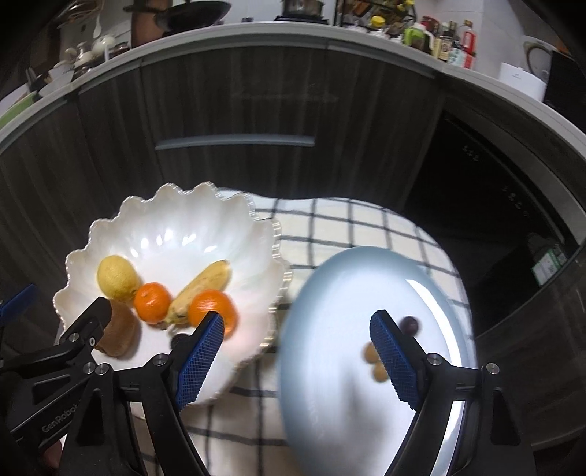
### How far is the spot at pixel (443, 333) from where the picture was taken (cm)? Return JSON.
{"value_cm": 23}

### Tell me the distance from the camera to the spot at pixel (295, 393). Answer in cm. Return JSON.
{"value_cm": 18}

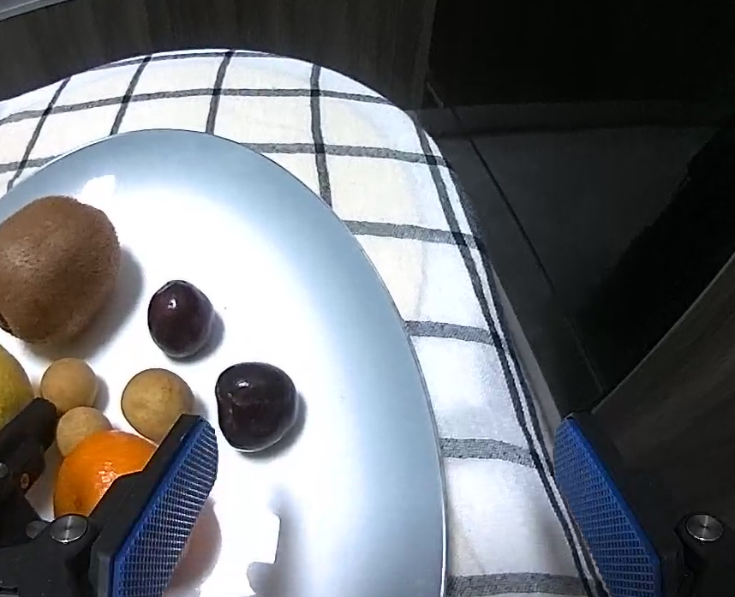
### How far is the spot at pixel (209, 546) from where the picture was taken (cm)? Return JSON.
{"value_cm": 16}

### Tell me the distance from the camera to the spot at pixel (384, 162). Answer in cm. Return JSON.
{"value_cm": 28}

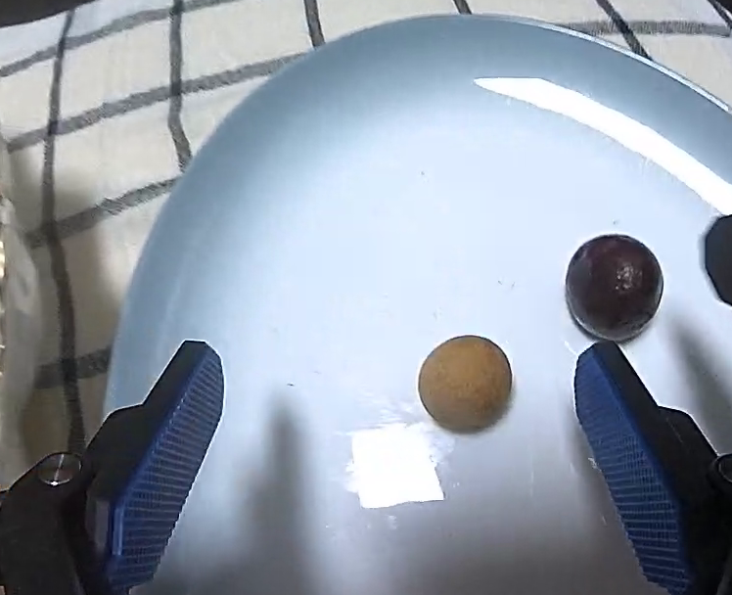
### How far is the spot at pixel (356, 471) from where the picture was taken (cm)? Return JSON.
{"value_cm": 16}

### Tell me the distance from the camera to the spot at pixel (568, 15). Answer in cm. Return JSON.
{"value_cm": 22}

